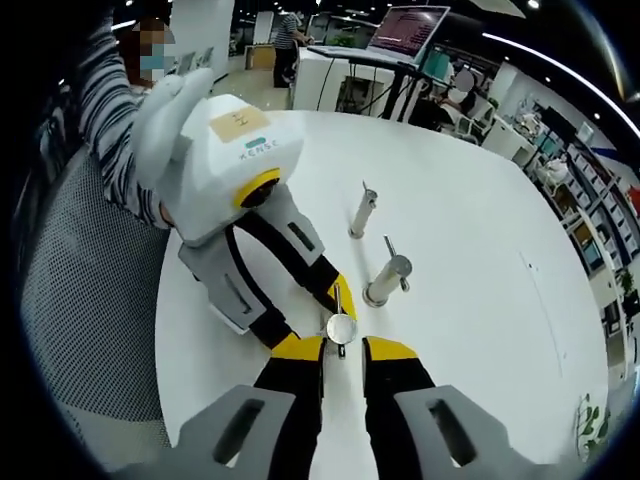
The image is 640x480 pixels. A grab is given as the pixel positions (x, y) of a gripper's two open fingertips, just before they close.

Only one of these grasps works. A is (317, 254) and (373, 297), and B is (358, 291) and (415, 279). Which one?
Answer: B

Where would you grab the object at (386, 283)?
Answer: [[361, 264], [416, 303]]

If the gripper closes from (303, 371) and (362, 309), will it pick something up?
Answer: Yes

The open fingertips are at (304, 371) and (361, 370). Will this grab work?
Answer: No

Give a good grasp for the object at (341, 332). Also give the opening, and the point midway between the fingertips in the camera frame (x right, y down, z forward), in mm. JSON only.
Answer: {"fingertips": [[305, 341], [360, 342]], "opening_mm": 41, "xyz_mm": [0, 71, 142]}

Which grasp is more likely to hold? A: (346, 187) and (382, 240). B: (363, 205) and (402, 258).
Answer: A

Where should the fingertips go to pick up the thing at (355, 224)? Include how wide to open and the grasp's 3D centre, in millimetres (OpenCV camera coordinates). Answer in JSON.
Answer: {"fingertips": [[346, 220], [378, 209]], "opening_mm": 44, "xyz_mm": [32, -32, 222]}

